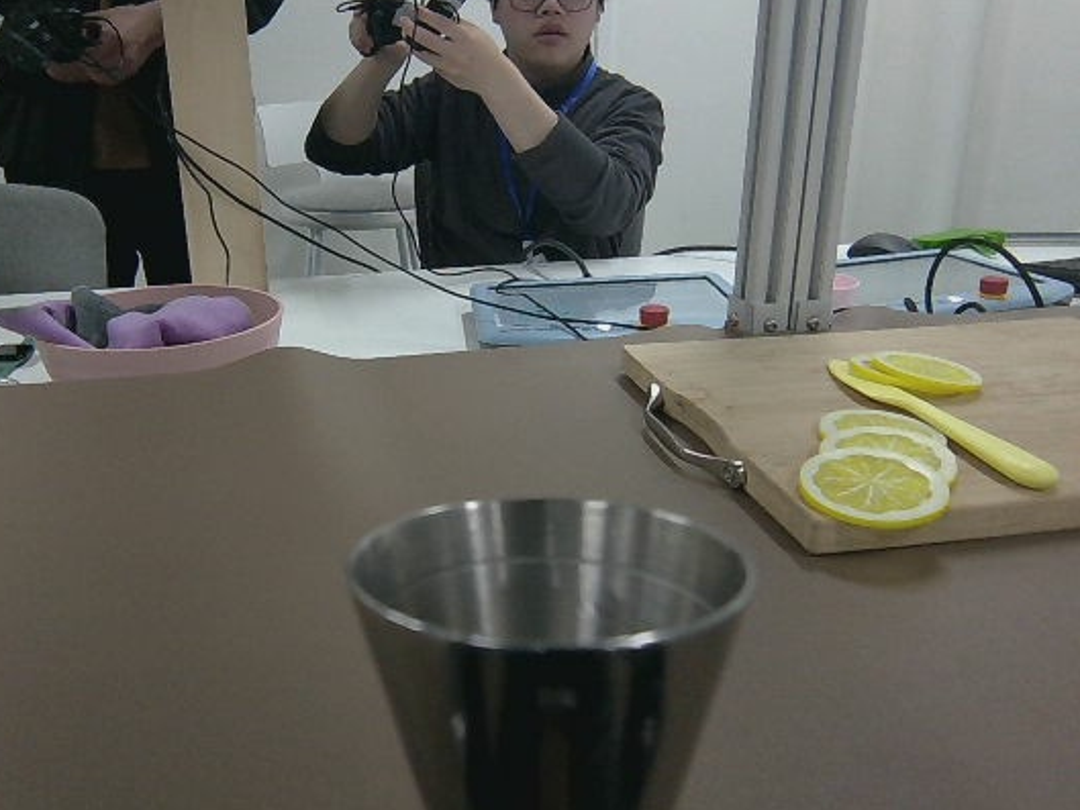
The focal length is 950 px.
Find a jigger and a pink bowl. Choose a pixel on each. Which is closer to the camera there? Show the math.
Jigger: at (572, 606), depth ≈ 13.9 cm
Pink bowl: at (64, 362), depth ≈ 69.8 cm
Depths: 13.9 < 69.8
Closer: jigger
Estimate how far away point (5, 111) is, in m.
1.47
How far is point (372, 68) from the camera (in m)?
1.37
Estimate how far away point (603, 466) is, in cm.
47.6
